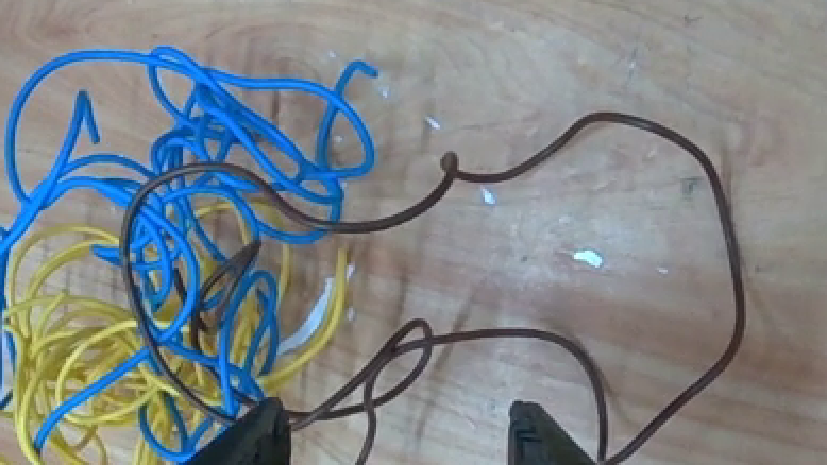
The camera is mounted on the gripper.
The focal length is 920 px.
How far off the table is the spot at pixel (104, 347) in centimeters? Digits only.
3.7

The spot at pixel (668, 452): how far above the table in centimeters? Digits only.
0.0

